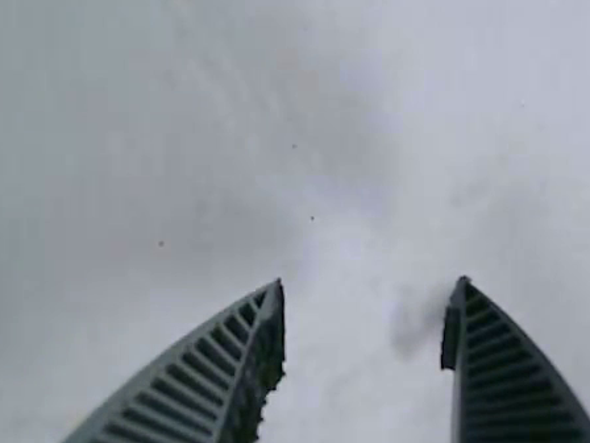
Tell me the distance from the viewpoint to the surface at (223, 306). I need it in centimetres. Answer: Roughly 15.0 centimetres.
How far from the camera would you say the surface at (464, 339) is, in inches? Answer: Roughly 4.3 inches.
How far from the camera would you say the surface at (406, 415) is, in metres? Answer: Roughly 0.158 metres.
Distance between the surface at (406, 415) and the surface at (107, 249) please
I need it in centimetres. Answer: Roughly 8.7 centimetres.
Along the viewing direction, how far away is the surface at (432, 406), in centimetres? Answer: Roughly 16.0 centimetres.
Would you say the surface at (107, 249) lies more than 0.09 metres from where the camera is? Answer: Yes.
